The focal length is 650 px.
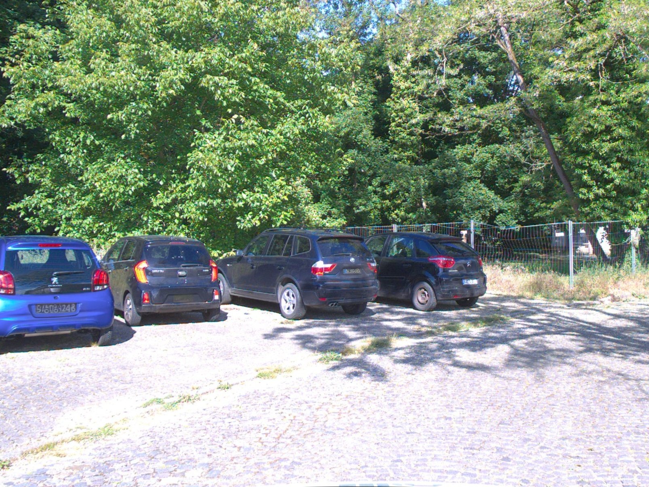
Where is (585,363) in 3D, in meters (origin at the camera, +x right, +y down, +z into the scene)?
(3.33, 1.46, 8.22)

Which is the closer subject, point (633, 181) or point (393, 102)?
point (633, 181)

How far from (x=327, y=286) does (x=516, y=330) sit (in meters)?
3.48

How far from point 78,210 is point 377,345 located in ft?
46.9

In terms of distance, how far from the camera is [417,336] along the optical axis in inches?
429

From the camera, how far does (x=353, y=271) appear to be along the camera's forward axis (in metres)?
12.7

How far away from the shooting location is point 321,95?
21282 millimetres

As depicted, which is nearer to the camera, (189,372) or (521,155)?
(189,372)

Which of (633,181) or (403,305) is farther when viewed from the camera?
(633,181)

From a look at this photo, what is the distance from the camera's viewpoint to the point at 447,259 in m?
14.1

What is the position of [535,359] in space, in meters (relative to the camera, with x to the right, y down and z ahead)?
(2.80, 1.47, 8.58)

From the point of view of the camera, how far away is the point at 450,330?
11.8m

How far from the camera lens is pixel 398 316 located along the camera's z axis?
13.4 meters

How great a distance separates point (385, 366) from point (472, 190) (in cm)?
3112

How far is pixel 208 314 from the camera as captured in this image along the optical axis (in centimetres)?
1202

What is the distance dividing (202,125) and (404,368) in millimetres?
13935

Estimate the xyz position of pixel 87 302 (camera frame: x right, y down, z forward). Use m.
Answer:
(-3.16, 0.75, 8.92)

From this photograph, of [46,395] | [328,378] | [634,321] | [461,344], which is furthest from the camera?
[634,321]

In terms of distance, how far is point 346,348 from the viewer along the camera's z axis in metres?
9.44

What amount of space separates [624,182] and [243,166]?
11442mm

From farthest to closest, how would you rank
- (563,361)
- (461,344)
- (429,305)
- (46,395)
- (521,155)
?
(521,155) > (429,305) > (461,344) > (563,361) > (46,395)

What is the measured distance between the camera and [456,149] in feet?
129

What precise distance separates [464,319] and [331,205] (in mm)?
23655
